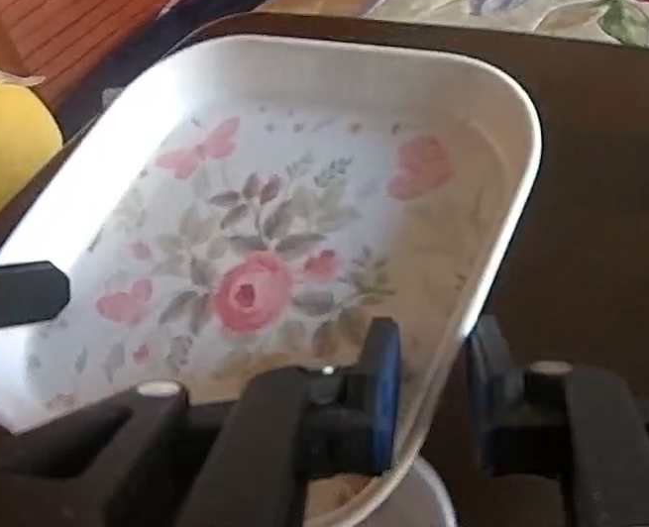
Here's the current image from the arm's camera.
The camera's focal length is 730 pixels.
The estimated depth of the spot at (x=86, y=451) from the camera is 8.4 cm.
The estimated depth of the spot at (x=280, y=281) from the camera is 18.1 cm.
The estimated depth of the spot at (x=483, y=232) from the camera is 16.9 cm.
